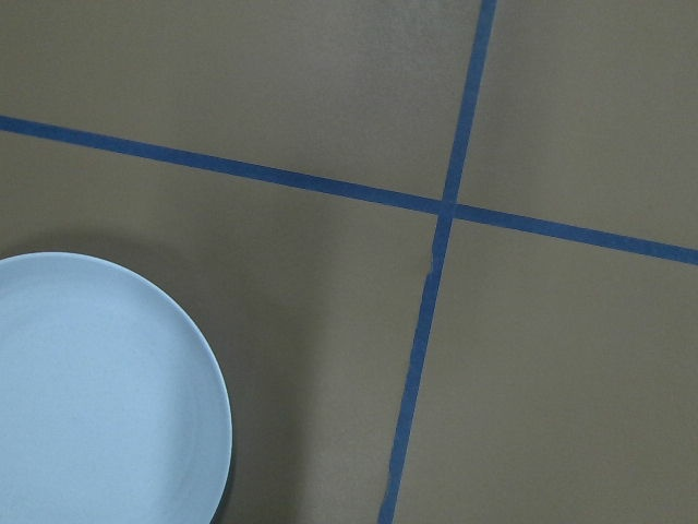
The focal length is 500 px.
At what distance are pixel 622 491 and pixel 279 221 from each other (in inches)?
11.73

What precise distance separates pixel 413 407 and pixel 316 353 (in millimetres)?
76

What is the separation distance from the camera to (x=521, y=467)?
0.343 metres

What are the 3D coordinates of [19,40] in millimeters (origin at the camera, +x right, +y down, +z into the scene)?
(-228, -151, 345)

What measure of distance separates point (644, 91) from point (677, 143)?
4.3cm

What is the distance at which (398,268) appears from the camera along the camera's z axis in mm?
344

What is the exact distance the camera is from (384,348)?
0.344 meters

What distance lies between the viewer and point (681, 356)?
0.343 metres

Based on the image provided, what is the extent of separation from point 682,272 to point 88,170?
41.1 centimetres

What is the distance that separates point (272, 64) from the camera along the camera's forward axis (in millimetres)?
344

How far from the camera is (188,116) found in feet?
1.131

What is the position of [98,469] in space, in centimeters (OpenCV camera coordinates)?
(-17.0, 14.2, 34.1)

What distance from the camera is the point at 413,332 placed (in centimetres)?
34.4

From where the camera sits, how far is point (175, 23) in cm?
34.5

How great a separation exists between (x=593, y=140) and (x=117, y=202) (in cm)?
32.8

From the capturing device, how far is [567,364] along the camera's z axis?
34.3 cm

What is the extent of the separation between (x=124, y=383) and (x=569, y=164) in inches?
13.24

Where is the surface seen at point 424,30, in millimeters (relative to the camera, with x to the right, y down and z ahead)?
(51, -157, 344)
